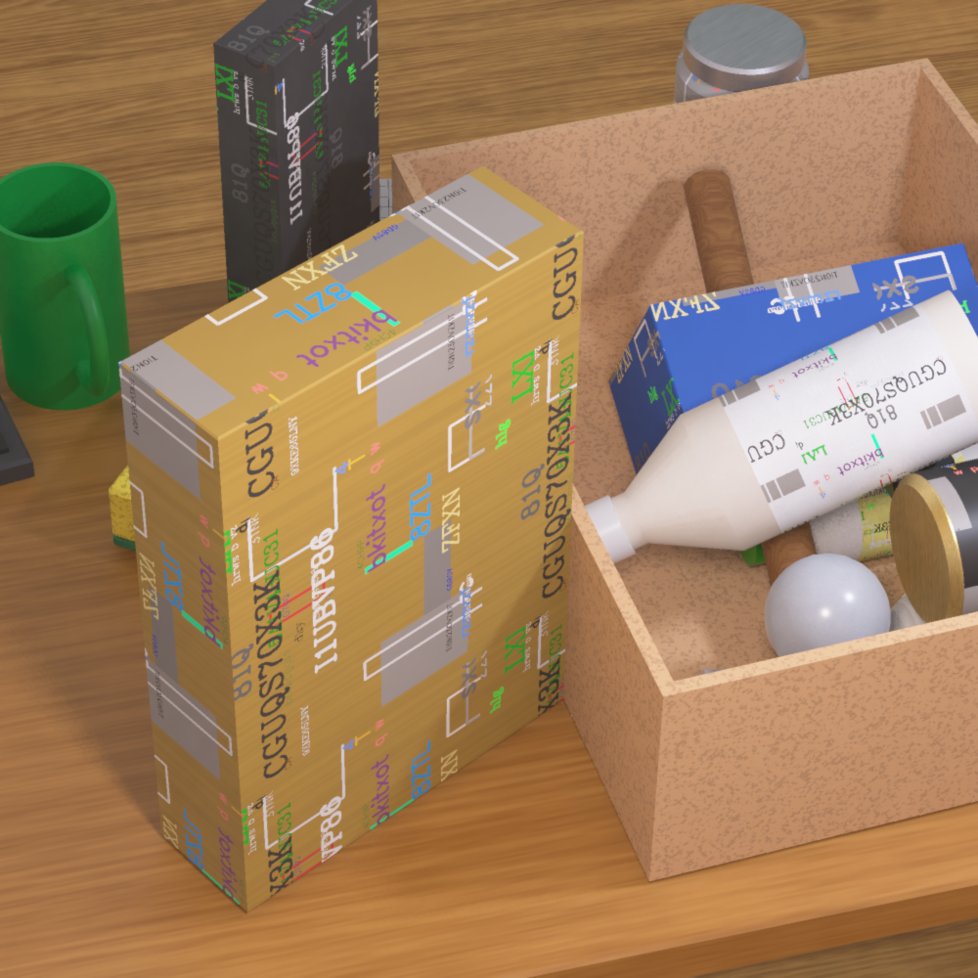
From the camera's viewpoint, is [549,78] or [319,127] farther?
[549,78]

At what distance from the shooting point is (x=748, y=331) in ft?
4.803

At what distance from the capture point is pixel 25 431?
5.152 ft

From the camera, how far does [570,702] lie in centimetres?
142.0

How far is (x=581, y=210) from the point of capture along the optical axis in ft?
5.258

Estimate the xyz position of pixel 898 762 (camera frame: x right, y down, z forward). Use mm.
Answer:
(183, 122, 1349)

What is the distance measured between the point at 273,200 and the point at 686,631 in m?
0.311

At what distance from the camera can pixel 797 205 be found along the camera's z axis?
64.92 inches

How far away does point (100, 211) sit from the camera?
156.3cm

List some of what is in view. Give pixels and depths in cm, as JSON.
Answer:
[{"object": "ball", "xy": [824, 604], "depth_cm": 133.7}]

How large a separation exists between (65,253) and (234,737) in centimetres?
35.6

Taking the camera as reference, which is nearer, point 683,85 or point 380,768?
point 380,768

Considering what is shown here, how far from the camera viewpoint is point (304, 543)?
1217 millimetres

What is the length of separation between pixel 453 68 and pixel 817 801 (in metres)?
1.741

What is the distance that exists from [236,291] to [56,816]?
348 millimetres

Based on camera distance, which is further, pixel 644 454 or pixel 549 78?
pixel 549 78

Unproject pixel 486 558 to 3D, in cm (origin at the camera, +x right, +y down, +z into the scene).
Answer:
(-0.1, 3.1, 131.9)

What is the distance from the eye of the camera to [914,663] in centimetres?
130.7
